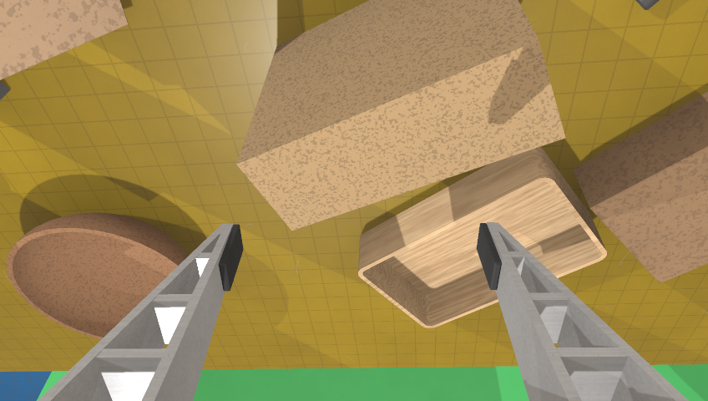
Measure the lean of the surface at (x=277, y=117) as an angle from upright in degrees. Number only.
0

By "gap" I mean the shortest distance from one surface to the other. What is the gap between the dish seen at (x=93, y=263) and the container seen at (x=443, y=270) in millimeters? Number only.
110

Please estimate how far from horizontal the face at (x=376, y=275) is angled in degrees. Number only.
90

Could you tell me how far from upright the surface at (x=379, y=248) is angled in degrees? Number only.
0

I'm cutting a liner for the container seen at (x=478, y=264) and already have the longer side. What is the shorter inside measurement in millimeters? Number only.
78

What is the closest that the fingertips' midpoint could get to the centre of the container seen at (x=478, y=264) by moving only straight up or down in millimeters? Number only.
152

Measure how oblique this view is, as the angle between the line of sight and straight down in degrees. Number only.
43

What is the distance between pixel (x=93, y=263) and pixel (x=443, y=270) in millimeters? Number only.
261

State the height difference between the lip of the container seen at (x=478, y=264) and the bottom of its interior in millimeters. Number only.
28

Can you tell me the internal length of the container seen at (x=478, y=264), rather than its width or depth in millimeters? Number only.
129

